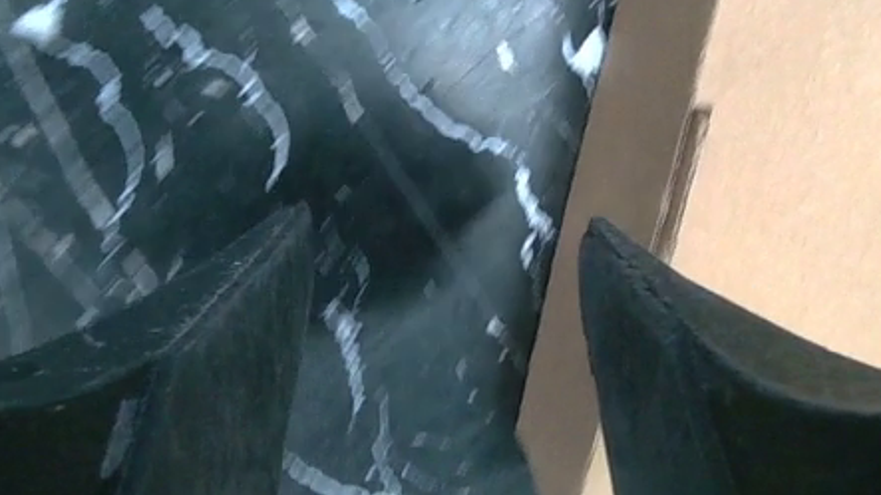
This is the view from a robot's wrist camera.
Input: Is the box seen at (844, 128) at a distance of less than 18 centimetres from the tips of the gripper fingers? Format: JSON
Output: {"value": true}
